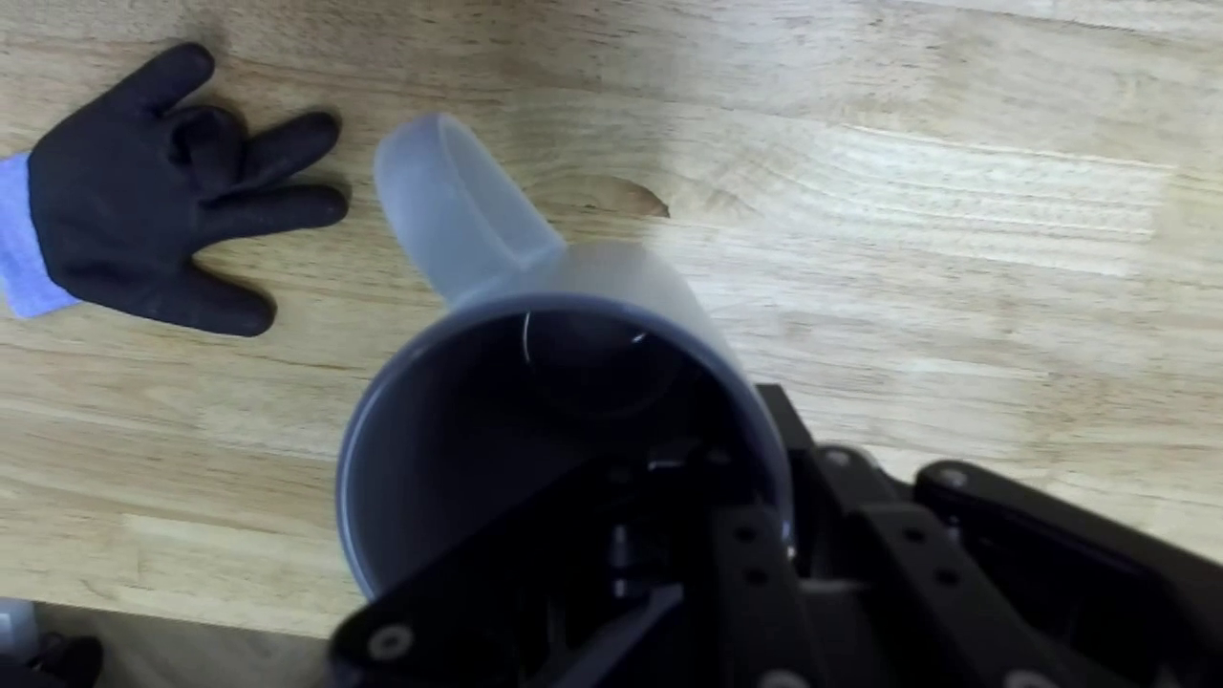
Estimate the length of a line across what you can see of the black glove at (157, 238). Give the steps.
Real size ≈ 10.9 cm
Edge pixels: (119, 310), (226, 112)
Apparent size = √((226 - 119)² + (310 - 112)²) = 225 px
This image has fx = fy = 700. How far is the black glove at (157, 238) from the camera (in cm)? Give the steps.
Distance = focal length × real size / apparent size = 700 × 10.9 / 225 = 33.9 cm
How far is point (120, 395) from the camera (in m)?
0.370
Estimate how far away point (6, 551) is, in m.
0.407
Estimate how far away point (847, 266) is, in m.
0.330
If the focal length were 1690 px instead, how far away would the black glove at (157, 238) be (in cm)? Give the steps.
Distance = focal length × real size / apparent size = 1690 × 10.9 / 225 = 81.9 cm
